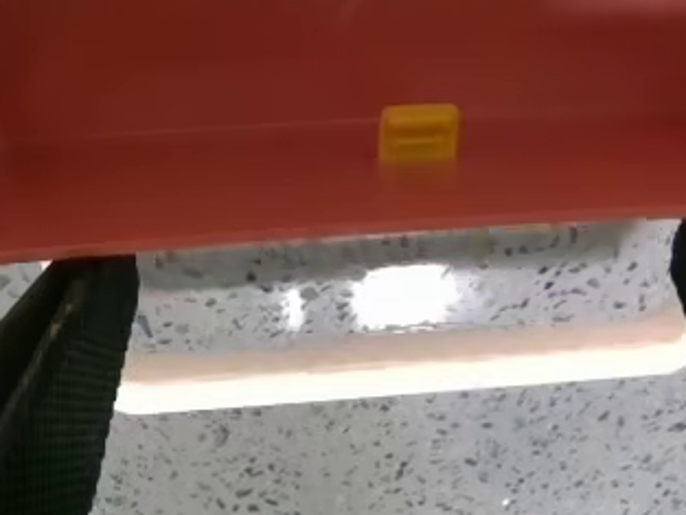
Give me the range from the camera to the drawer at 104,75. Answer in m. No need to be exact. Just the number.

0.16

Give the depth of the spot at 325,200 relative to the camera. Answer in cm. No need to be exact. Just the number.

12

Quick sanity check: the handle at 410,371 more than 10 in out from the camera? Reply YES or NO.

NO

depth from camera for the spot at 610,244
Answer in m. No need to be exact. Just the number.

0.19

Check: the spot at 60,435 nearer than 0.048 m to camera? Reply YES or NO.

NO

